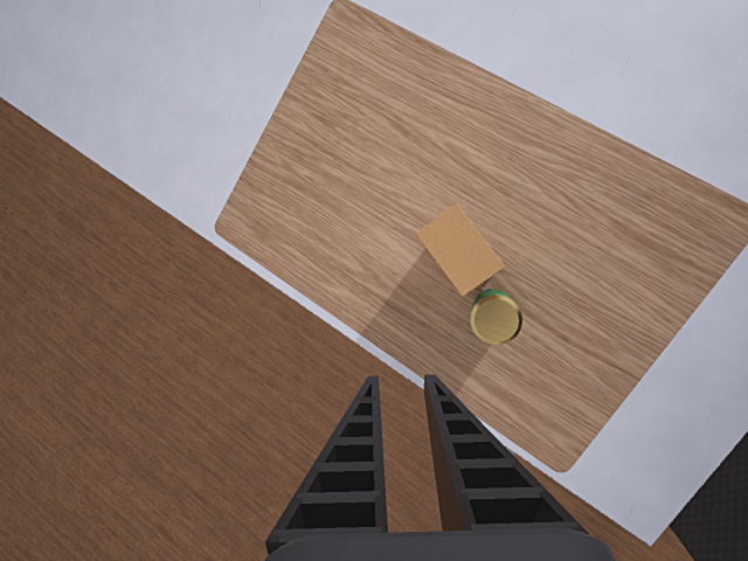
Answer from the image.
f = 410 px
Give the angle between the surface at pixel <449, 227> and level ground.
0°
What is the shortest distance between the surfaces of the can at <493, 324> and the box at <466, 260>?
0.014 m
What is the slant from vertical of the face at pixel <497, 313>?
90°
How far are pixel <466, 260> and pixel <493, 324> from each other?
0.074 m
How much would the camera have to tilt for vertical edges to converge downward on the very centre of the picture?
15°
